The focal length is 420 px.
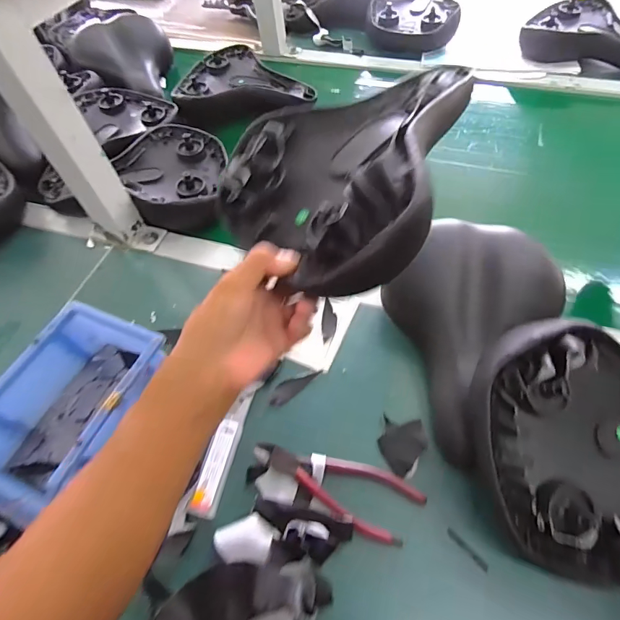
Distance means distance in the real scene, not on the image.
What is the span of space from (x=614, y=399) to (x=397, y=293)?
0.21 m

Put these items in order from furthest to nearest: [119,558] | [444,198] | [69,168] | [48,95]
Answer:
1. [444,198]
2. [69,168]
3. [48,95]
4. [119,558]

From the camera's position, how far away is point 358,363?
46.1cm

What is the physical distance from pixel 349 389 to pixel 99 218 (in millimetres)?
395

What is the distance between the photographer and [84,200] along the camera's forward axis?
20.99 inches

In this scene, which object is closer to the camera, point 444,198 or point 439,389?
point 439,389

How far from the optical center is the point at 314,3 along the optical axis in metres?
0.89

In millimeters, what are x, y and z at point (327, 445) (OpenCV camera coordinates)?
(19, 133, 431)

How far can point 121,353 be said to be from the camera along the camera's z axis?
496 millimetres

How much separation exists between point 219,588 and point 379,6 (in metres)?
1.01

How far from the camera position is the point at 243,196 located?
1.096 ft

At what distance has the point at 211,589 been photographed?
1.204 ft

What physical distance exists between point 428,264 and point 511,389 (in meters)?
0.17

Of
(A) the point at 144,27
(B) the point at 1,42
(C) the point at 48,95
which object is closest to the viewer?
(B) the point at 1,42

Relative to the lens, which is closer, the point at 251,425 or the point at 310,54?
the point at 251,425

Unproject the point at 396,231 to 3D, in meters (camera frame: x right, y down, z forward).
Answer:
(0.056, -0.051, 0.261)

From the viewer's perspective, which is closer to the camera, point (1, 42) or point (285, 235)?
point (285, 235)

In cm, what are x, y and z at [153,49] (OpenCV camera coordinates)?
(-32.0, -53.7, 83.1)

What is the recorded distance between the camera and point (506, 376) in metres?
0.33

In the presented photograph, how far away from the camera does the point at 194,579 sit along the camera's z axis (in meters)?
0.38

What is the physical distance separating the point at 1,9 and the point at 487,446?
21.78 inches

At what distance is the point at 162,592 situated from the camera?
1.243 feet

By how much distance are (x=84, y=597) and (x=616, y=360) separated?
40.4 cm
